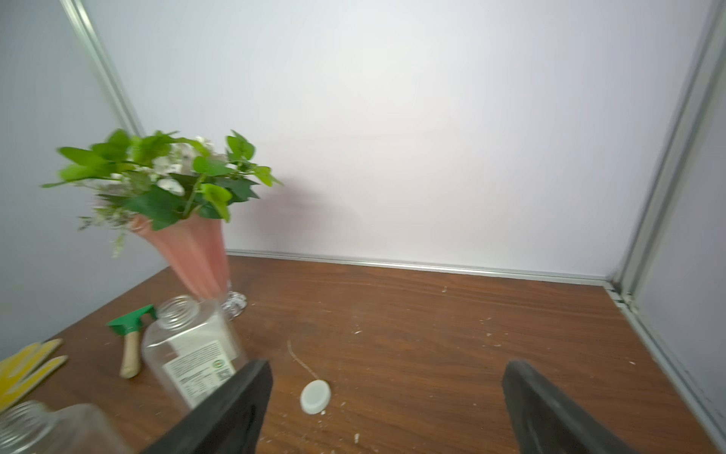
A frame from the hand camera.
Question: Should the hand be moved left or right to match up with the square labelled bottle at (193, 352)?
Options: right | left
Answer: left

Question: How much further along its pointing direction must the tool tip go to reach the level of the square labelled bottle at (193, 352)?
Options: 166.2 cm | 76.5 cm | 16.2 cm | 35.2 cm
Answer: 16.2 cm

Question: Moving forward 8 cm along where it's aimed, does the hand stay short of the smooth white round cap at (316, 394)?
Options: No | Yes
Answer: Yes

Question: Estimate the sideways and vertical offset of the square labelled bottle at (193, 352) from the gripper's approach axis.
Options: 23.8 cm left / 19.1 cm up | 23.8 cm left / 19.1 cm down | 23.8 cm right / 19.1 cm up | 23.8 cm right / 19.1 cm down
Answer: 23.8 cm left / 19.1 cm down

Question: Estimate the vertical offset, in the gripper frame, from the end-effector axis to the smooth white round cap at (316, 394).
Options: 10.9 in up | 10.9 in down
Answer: 10.9 in down

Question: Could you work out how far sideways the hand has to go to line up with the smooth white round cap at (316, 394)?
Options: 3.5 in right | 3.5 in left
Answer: 3.5 in left

